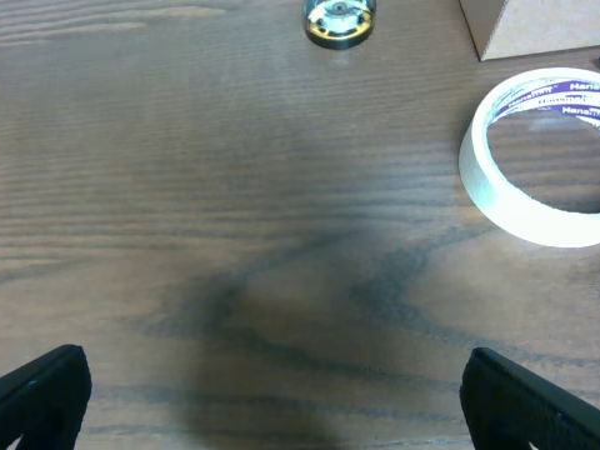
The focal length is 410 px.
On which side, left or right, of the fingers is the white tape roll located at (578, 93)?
Right
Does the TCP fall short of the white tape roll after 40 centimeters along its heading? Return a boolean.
False
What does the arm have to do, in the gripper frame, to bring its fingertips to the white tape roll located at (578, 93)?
Right 15.9 centimeters, up 4.2 centimeters, forward 14.7 centimeters
